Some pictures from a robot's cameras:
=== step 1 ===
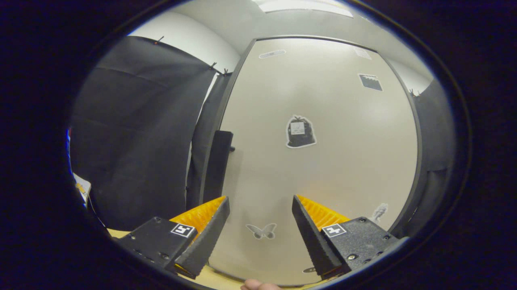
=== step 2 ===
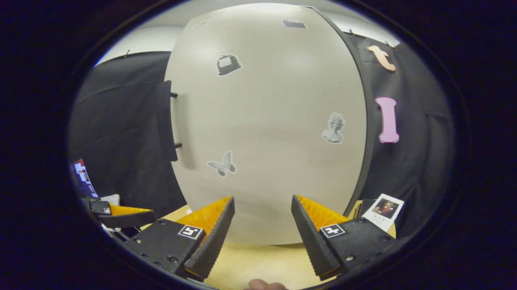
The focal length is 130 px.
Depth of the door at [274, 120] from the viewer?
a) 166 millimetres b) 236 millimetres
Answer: a)
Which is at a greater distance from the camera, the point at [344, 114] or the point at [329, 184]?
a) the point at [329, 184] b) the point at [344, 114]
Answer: a)
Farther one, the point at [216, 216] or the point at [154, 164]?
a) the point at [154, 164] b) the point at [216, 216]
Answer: a)
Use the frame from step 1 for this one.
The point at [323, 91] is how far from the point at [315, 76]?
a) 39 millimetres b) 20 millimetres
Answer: a)
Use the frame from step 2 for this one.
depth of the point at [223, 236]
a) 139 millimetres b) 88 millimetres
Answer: b)
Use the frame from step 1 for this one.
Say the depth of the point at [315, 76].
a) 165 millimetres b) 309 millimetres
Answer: a)
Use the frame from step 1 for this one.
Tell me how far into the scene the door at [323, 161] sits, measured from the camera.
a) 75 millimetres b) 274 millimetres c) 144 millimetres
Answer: c)
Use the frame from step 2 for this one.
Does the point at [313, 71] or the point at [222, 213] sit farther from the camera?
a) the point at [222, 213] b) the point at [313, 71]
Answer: b)
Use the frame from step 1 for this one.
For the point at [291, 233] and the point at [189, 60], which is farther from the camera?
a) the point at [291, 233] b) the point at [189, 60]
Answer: b)
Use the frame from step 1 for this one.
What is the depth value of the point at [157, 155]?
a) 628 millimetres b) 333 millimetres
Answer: a)
